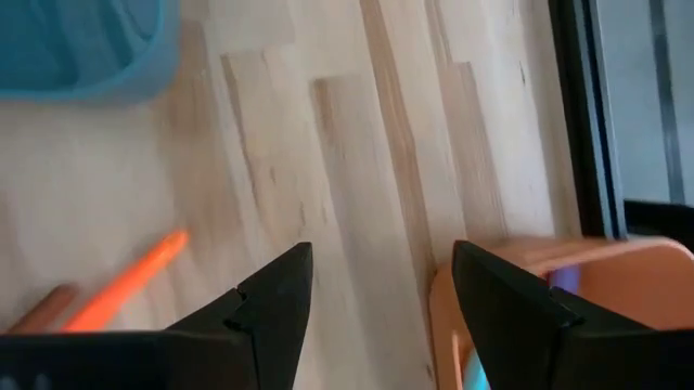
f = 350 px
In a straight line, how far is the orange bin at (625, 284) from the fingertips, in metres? I'd put it at 0.21 metres.
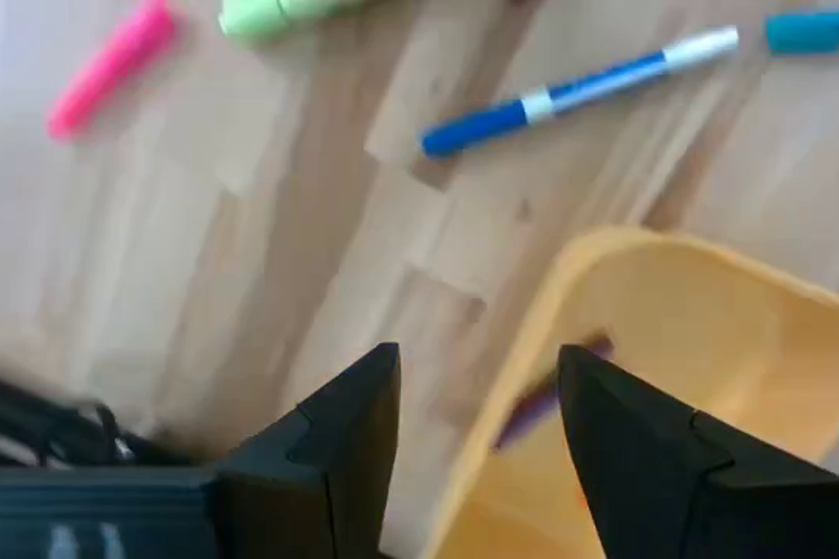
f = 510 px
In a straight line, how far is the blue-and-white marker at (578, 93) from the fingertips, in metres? I'd put it at 0.15 metres.
